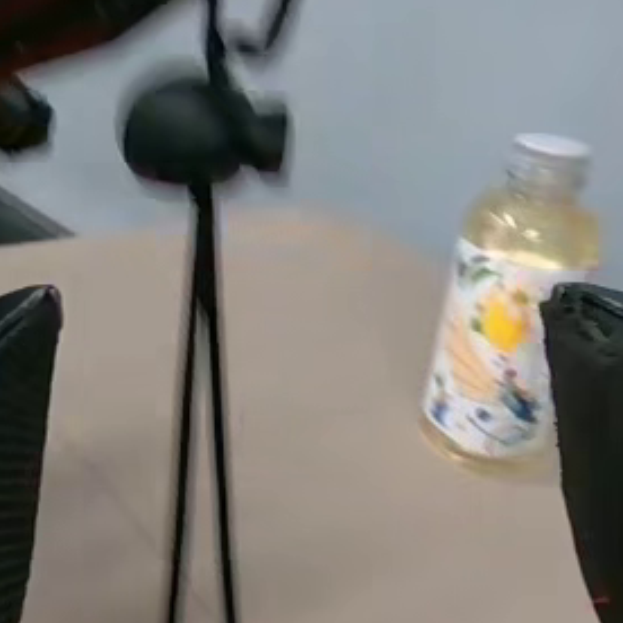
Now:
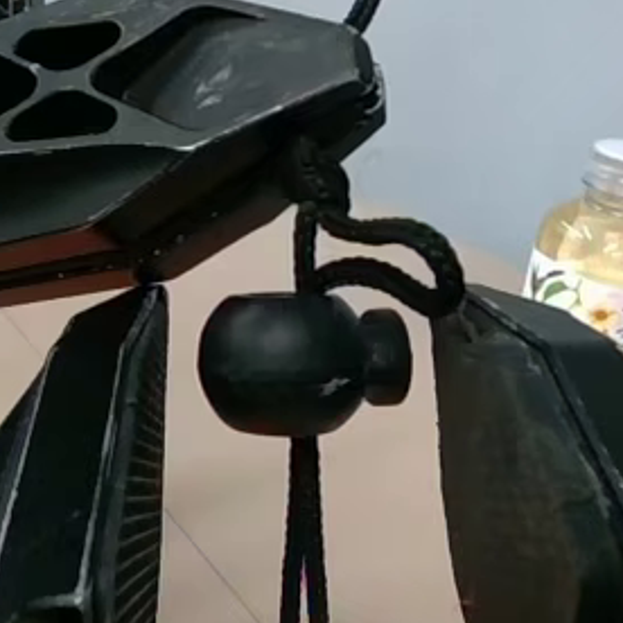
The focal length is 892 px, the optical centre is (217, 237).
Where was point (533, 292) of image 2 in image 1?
[460, 276]
